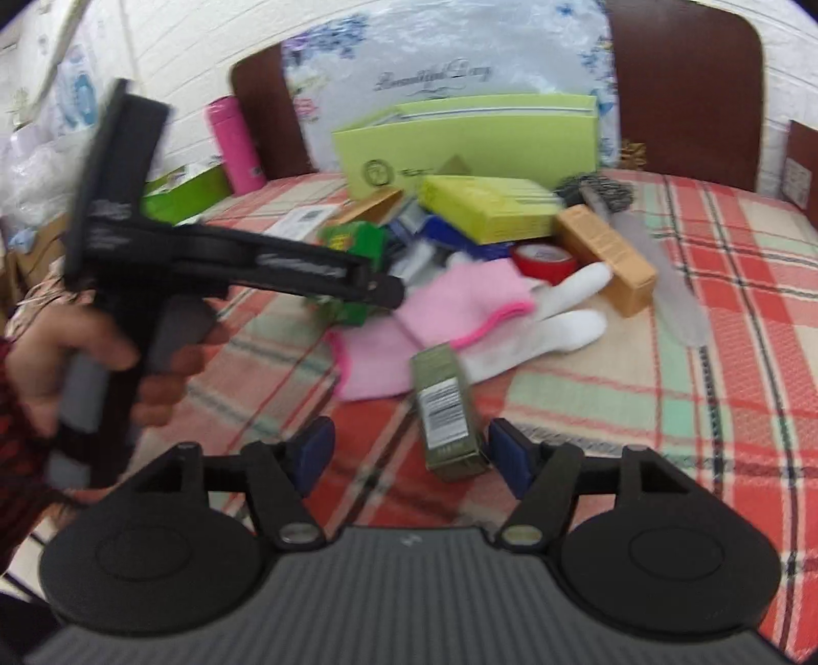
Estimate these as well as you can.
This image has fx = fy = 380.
Prompt: From this photo, how wide is the olive box?
Response: Approximately 0.023 m.

Prompt: Find the distance between the olive box and the camera.
Response: The olive box sits about 0.150 m away.

